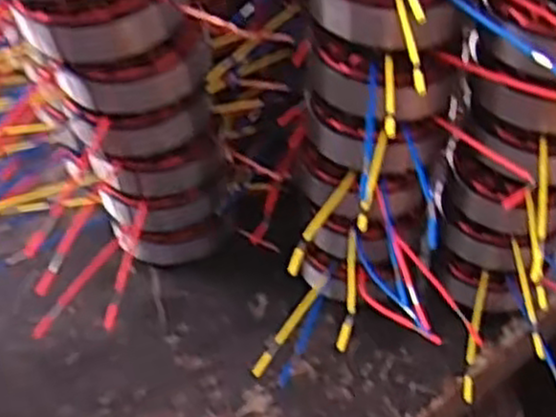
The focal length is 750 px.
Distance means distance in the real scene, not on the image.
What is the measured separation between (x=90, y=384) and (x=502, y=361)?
26.7 cm

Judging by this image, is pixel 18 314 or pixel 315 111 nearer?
pixel 315 111

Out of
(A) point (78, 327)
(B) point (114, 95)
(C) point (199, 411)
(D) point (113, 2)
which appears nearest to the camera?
(D) point (113, 2)

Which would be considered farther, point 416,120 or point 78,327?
point 78,327

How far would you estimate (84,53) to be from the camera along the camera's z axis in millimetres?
397

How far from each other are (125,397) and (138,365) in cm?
2.4

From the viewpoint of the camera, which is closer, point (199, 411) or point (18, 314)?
point (199, 411)

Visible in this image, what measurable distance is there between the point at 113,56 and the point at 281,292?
0.205 meters

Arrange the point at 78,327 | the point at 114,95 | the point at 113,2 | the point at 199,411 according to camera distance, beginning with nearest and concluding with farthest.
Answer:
the point at 113,2, the point at 114,95, the point at 199,411, the point at 78,327

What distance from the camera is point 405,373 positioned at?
1.563 ft

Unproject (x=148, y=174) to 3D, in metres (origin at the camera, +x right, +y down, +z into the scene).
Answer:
(-0.080, -0.021, 0.484)

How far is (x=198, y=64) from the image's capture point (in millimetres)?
443

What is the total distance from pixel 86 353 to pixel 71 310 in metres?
0.037

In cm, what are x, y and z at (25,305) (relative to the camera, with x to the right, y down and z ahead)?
(-17.1, 6.7, 53.0)

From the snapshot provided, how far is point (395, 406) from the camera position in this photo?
0.458 m

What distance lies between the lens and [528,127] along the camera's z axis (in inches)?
15.77

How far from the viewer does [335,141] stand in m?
0.436

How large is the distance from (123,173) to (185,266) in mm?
101

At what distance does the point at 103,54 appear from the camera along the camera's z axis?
400mm

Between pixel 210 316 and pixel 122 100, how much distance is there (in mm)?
166

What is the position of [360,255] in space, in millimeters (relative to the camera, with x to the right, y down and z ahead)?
(51, 29, 459)

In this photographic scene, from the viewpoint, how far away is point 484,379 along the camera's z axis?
0.475m

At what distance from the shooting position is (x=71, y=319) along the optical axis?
1.700ft
